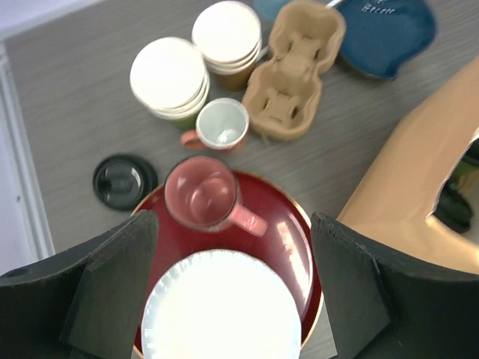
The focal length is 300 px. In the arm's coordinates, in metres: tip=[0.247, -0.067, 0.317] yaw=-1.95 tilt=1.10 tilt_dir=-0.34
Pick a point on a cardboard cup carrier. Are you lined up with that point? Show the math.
Cardboard cup carrier: pixel (283, 93)
Where the gripper would land if lowered vertically: (252, 237)
Error right in the picture ≈ 0.052 m
Error up in the picture ≈ 0.220 m
Picture right, in the arm's axes = (cos(yaw), sin(yaw)) = (cos(-1.95), sin(-1.95)) = (-0.370, -0.929)
Picture up, in the arm's axes = (-sin(yaw), cos(yaw)) = (0.929, -0.370)
Move = error right × picture right + error up × picture up = 0.052 × (-0.370, -0.929) + 0.220 × (0.929, -0.370) = (0.185, -0.130) m
Goal = tip + move = (0.247, -0.067) + (0.185, -0.130) = (0.432, -0.197) m
Distance to move = √(0.185² + (-0.130)²) = 0.226 m
Lined up (within 0.02 m)? 0.226 ≥ 0.02, so no
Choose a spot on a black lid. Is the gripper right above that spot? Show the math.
Black lid: pixel (123, 177)
Where the gripper would land if lowered vertically: (252, 237)
Error right in the picture ≈ -0.184 m
Error up in the picture ≈ 0.085 m
Picture right, in the arm's axes = (cos(yaw), sin(yaw)) = (cos(-1.95), sin(-1.95)) = (-0.370, -0.929)
Picture up, in the arm's axes = (-sin(yaw), cos(yaw)) = (0.929, -0.370)
Move = error right × picture right + error up × picture up = -0.184 × (-0.370, -0.929) + 0.085 × (0.929, -0.370) = (0.147, 0.139) m
Goal = tip + move = (0.247, -0.067) + (0.147, 0.139) = (0.394, 0.072) m
Distance to move = √(0.147² + 0.139²) = 0.202 m
Lined up (within 0.02 m)? 0.202 ≥ 0.02, so no
